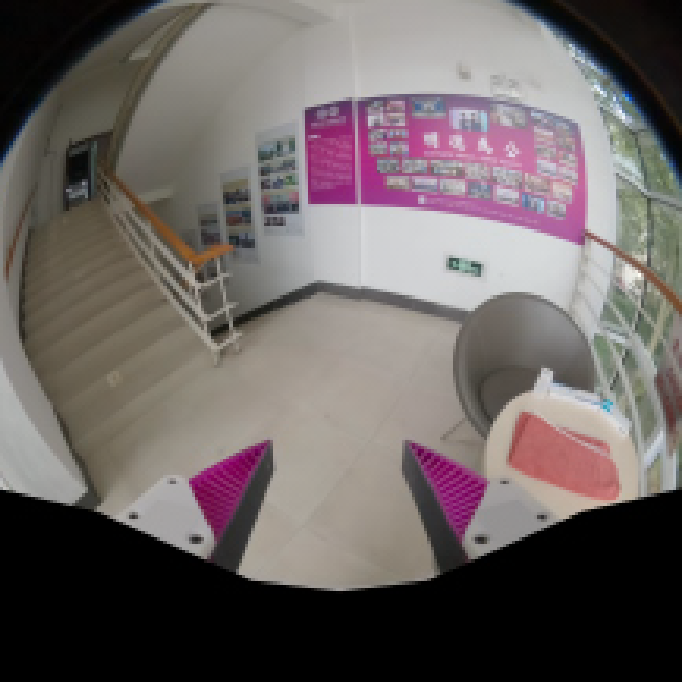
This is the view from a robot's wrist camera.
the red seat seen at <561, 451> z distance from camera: 44.1 centimetres
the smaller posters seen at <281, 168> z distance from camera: 269.1 centimetres
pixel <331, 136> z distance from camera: 218.9 centimetres
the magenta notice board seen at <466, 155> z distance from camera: 172.7 centimetres
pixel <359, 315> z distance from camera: 275.0 centimetres
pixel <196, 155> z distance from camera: 324.4 centimetres
